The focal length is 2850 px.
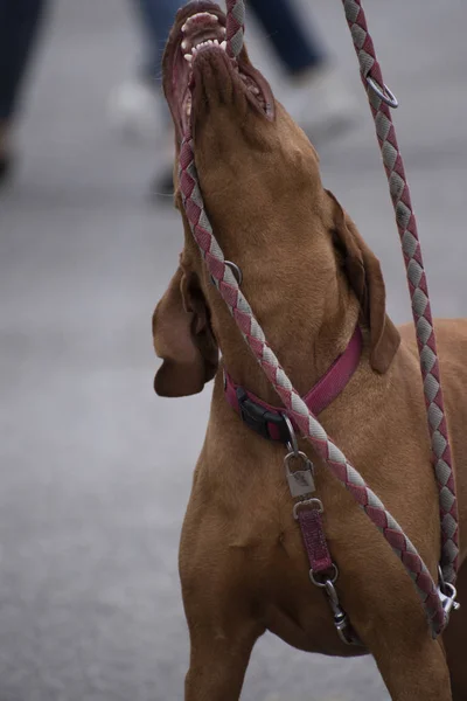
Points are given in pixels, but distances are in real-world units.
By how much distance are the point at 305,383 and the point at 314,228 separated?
0.35 metres

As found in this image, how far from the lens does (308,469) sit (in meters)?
6.22

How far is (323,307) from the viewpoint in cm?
629

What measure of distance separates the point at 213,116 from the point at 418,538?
110cm

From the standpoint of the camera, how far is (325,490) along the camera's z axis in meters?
6.26

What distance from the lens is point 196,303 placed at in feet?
21.4

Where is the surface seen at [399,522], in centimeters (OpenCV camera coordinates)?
(36, 38, 623)

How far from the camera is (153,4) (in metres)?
15.6

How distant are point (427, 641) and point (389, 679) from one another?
119 mm

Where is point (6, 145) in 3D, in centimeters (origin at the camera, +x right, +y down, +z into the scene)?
(-155, -140, 1947)

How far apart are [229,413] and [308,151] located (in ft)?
2.18

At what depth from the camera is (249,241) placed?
6.11 m

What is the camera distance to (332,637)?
257 inches

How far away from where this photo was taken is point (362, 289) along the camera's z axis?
6.41 metres

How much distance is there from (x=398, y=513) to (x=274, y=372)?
0.63m

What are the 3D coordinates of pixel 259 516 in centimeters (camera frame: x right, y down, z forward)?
(6, 37, 628)

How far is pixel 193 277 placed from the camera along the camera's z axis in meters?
6.40

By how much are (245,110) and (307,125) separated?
45.5 ft
